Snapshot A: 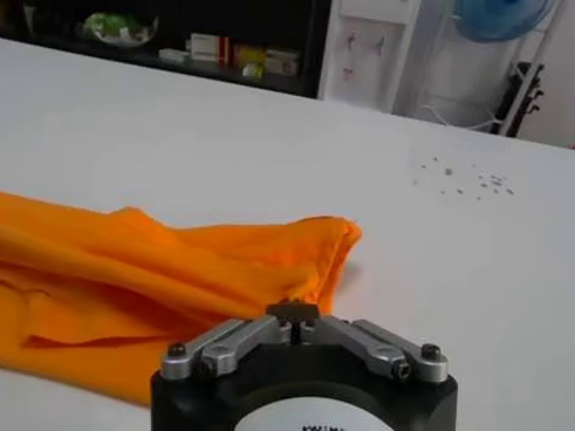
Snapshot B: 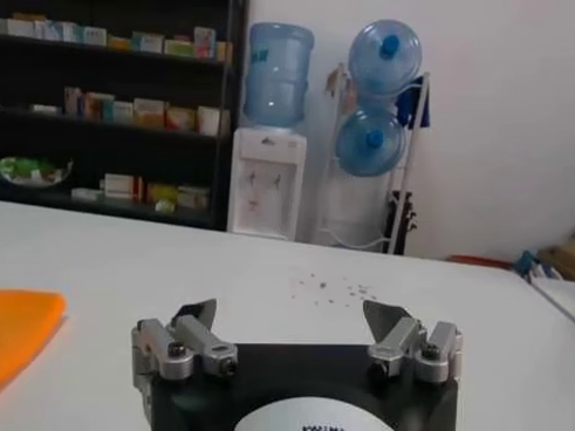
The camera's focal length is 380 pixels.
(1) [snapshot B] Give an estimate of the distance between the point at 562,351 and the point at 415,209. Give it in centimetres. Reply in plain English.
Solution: Just about 159.3 centimetres.
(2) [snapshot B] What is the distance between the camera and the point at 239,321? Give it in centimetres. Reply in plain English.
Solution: 43.0 centimetres.
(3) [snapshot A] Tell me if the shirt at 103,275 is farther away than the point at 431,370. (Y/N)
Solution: Y
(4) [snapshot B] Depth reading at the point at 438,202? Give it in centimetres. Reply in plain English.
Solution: The point at 438,202 sits about 198.7 centimetres away.
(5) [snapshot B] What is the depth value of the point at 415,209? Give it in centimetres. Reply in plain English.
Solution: The camera is 200.3 centimetres from the point at 415,209.
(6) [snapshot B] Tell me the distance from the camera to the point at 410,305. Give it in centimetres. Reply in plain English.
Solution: Depth: 51.9 centimetres.
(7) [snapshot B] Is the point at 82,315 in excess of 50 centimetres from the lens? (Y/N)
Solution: N
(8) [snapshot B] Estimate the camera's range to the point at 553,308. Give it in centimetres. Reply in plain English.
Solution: I'd say 56.5 centimetres.
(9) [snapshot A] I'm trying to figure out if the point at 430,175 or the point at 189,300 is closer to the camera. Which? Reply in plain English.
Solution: Pretty sure it's the point at 189,300.
